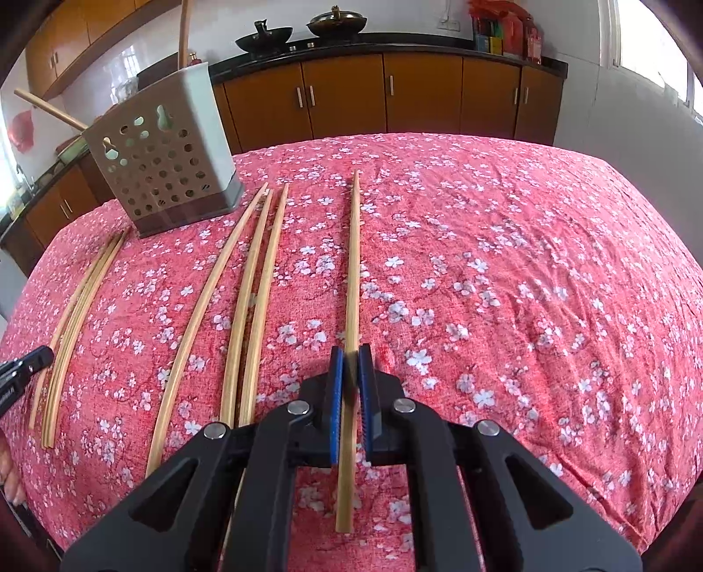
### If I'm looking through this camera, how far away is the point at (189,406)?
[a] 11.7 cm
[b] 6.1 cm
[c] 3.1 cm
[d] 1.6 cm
a

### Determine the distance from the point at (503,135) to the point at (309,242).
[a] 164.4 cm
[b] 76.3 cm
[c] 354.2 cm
a

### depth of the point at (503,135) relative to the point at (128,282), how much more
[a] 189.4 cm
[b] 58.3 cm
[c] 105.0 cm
c

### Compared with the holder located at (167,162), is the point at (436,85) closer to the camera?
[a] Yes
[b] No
b

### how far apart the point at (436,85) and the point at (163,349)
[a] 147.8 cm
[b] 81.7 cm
a

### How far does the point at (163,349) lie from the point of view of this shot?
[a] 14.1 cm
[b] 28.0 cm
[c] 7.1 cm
a

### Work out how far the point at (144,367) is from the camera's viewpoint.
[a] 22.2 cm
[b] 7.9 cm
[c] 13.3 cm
c

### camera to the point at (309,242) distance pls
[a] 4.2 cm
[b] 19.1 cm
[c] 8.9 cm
b

